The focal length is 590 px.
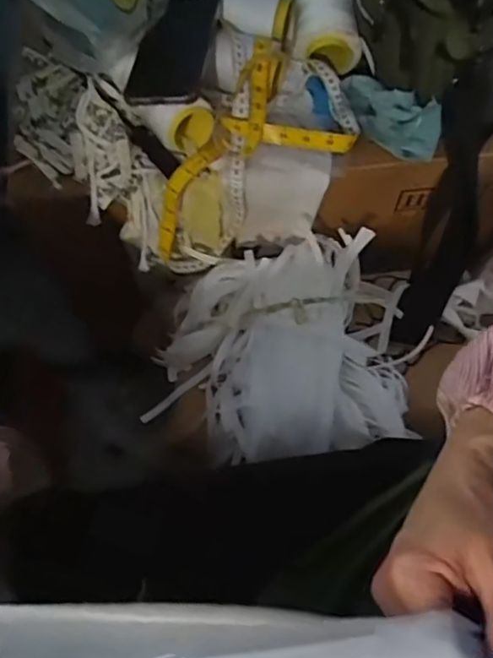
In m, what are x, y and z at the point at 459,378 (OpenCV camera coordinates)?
(0.135, 0.032, 0.373)

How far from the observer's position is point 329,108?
697 mm

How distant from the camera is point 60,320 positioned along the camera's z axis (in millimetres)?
1001

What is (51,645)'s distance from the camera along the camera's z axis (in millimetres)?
267

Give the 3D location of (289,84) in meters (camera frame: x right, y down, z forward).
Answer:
(0.052, -0.295, 0.728)

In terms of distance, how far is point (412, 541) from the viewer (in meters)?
0.28

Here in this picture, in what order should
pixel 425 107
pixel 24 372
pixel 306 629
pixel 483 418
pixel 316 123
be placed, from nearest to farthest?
pixel 306 629, pixel 483 418, pixel 425 107, pixel 316 123, pixel 24 372

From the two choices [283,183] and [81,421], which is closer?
[283,183]

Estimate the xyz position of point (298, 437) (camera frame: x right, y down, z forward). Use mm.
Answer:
(53, 110, 603)

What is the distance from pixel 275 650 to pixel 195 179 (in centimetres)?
49.2

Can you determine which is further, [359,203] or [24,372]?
[24,372]

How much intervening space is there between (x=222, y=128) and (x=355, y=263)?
0.701 feet

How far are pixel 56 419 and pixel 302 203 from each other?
0.62m

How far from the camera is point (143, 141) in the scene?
2.168 feet

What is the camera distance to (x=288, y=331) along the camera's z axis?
636 mm

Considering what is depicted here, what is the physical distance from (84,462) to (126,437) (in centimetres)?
8.4

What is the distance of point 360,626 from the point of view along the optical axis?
0.818 feet

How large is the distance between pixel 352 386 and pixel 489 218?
331mm

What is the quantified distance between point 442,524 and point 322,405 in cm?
33.5

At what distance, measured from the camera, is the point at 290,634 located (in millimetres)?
252

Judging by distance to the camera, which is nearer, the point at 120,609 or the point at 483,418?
the point at 120,609

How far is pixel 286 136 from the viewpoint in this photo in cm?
63.8

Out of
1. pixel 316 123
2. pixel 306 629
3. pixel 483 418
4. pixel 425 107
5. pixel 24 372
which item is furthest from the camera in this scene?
pixel 24 372
